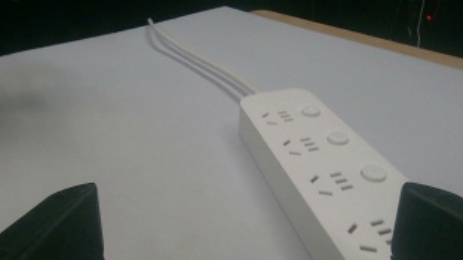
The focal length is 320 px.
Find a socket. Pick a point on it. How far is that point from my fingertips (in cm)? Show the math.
Where the fingertips would meet: pixel (237, 193), depth ≈ 11.2 cm
Socket: pixel (336, 183), depth ≈ 19.2 cm
Ahead = object depth - fingertip depth = 19.2 - 11.2 = 8.0 cm
Right of the fingertips ≈ 6.5 cm
Down from the fingertips ≈ -0.1 cm
Distance = √(ahead² + right² + down²) = √(8.0² + 6.5² + (-0.1)²) = 10.3 cm
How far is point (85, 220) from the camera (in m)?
0.08
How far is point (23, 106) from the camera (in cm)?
36.0
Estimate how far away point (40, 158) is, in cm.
28.0
